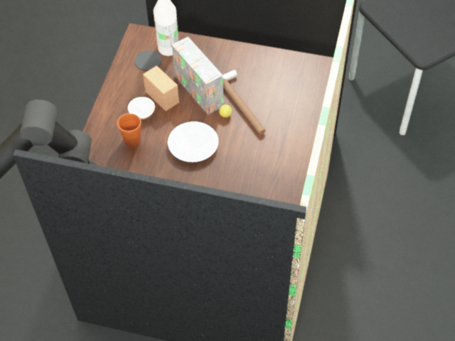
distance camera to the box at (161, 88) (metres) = 2.73
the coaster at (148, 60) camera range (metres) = 2.93
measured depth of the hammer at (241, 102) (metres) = 2.78
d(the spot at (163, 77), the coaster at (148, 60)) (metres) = 0.20
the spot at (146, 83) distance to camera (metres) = 2.79
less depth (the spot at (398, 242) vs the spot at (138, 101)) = spot at (138, 101)
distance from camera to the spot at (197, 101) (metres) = 2.81
